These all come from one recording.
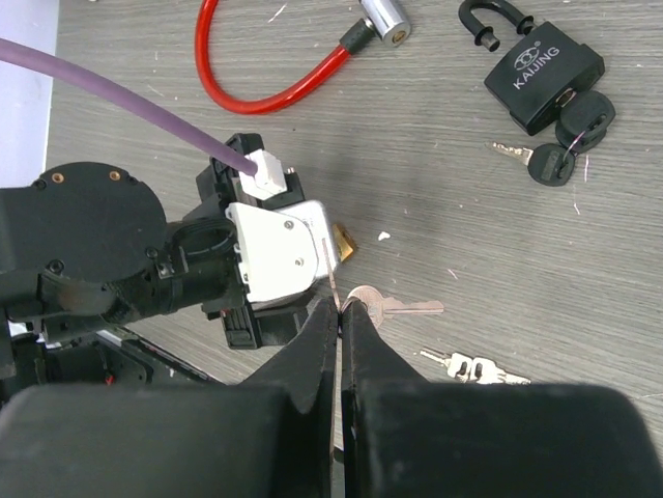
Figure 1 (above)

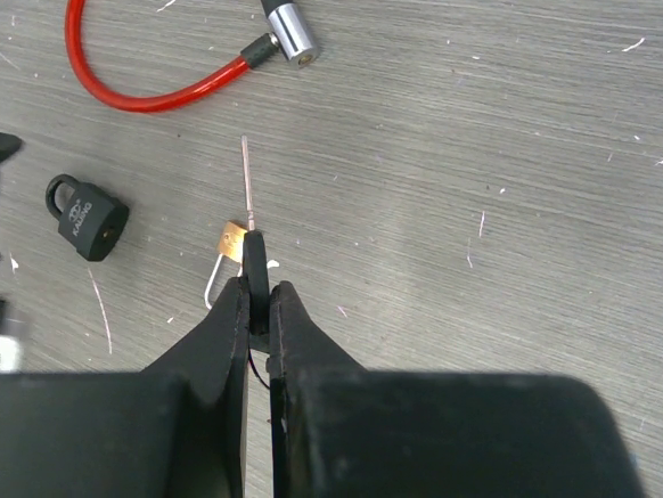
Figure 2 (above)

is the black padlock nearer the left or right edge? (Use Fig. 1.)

right

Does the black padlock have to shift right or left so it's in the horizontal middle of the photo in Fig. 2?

right

